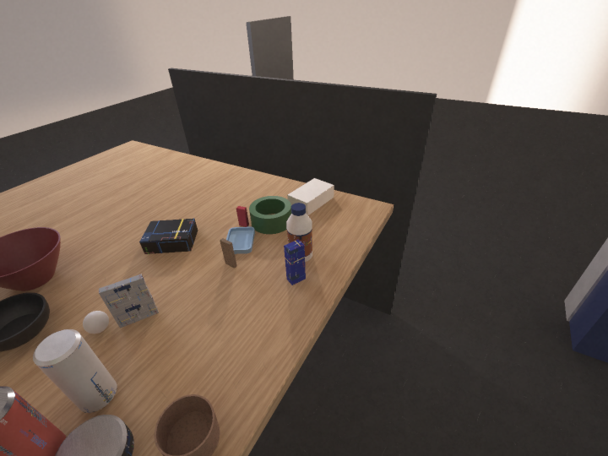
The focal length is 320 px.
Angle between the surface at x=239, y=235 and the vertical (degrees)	89
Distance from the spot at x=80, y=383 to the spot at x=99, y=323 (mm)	154
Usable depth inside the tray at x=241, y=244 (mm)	8
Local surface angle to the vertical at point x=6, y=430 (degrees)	0
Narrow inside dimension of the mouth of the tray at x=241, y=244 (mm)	57
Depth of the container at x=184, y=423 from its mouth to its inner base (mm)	41
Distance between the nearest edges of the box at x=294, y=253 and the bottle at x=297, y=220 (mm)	33
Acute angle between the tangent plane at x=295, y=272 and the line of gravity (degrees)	0
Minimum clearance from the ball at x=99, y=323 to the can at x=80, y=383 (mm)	89
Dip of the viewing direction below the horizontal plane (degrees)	37
